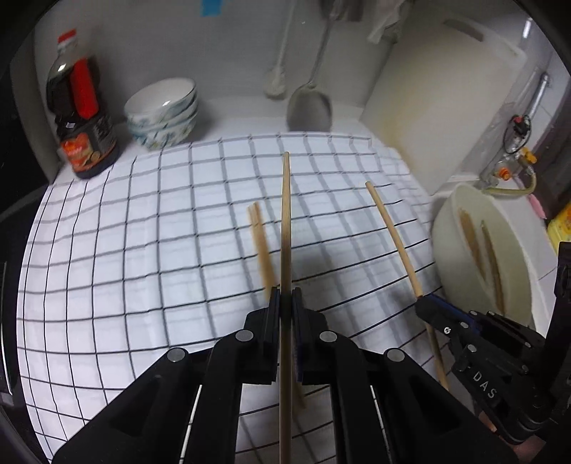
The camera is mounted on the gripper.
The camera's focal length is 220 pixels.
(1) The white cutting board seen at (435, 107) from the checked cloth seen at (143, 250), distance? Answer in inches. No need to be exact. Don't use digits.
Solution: Twenty-one inches.
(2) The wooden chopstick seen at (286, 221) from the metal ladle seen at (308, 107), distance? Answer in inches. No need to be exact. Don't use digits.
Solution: Eleven inches.
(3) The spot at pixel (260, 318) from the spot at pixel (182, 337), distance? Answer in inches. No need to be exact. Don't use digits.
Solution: Five inches.
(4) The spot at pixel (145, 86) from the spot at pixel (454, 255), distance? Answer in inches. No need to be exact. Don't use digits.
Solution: Twenty-two inches.
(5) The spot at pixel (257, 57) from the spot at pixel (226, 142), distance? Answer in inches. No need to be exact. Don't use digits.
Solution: Seven inches.
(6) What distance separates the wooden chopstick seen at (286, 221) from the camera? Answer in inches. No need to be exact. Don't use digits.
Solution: Six inches.
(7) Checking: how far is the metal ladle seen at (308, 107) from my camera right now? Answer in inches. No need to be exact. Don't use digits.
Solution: Thirteen inches.
